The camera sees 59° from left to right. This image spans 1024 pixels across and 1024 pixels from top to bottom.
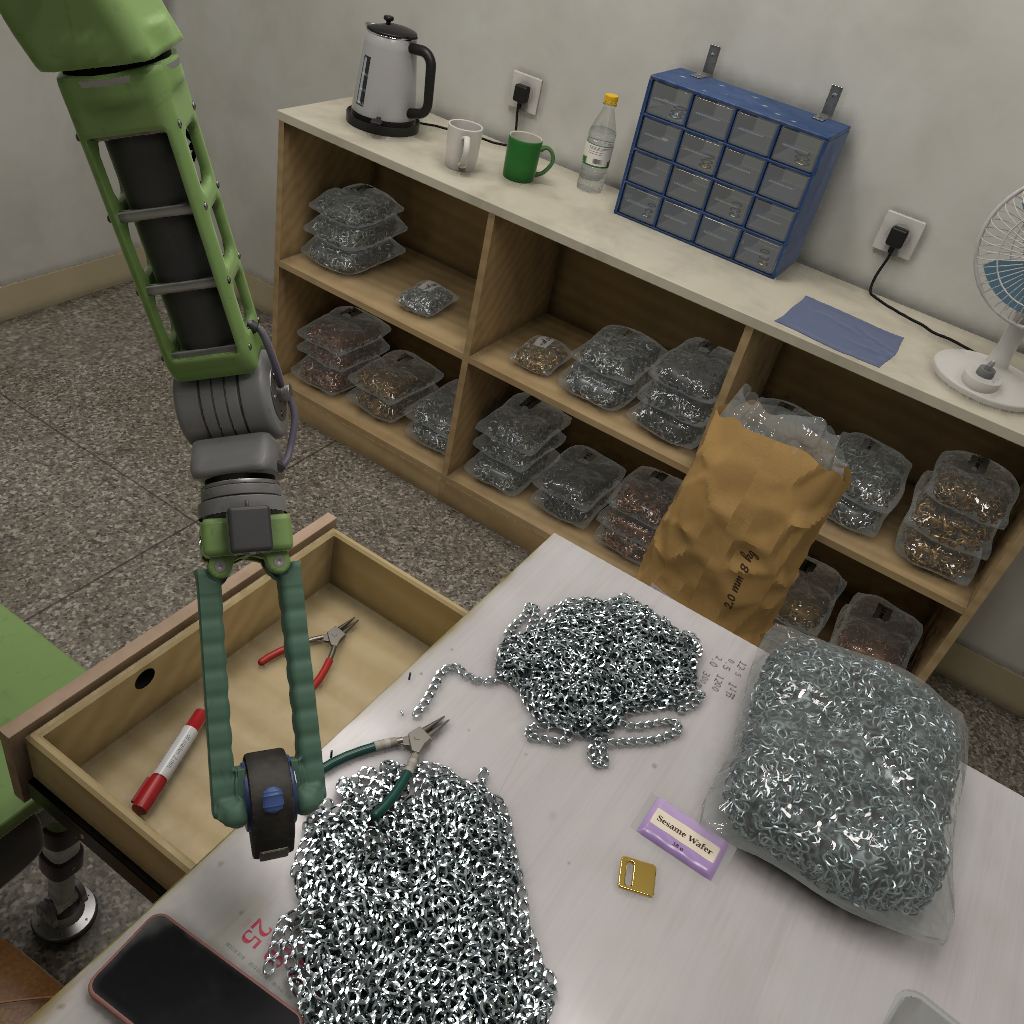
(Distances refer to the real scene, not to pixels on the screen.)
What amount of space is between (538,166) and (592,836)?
5.808 feet

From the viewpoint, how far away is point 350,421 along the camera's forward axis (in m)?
2.549

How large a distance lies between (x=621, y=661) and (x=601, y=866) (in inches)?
10.02

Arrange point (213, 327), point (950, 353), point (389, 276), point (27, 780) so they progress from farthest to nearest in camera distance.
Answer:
point (389, 276) > point (950, 353) > point (27, 780) > point (213, 327)

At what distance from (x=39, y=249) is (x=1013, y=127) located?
2609 mm

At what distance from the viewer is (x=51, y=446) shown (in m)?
2.360

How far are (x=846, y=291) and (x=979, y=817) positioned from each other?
4.202 feet

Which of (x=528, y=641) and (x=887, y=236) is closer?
(x=528, y=641)

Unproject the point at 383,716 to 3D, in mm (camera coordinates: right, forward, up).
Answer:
(-138, 971, -219)

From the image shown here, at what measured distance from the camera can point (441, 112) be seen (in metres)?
2.396

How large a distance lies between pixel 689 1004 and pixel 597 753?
0.863ft

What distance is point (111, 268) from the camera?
9.853 feet

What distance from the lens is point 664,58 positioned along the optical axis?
2030 mm

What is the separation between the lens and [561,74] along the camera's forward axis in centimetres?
217.5

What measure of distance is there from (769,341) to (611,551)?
0.658 metres

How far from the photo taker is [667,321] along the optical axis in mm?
2295

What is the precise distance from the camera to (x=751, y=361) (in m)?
1.930

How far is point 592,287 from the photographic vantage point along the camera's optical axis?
2.367 m

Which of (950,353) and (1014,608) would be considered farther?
(1014,608)

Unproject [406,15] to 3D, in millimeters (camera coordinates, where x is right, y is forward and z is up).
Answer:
(-270, 2324, 1273)

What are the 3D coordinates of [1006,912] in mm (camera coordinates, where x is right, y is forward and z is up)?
(508, 932, -412)

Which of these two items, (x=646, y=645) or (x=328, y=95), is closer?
(x=646, y=645)

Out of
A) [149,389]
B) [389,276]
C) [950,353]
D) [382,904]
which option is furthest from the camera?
[149,389]
